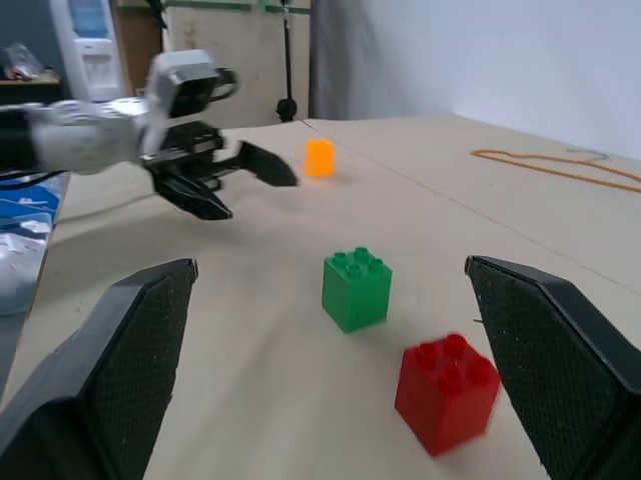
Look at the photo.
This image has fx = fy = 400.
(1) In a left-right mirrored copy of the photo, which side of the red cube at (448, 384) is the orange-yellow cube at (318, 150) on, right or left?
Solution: right
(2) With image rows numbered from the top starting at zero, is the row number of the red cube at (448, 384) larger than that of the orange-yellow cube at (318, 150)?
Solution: yes
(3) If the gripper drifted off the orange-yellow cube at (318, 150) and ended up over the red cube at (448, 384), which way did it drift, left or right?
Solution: right
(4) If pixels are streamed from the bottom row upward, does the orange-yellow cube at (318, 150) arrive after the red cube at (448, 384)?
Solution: yes
